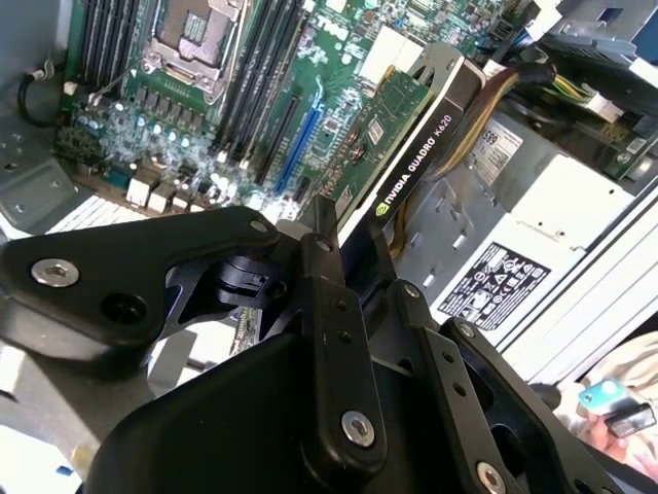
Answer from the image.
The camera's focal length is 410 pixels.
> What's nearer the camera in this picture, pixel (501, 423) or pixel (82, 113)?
pixel (501, 423)
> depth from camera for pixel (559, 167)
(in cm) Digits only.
23.9
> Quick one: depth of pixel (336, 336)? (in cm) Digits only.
8.2
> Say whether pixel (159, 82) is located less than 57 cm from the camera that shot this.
yes
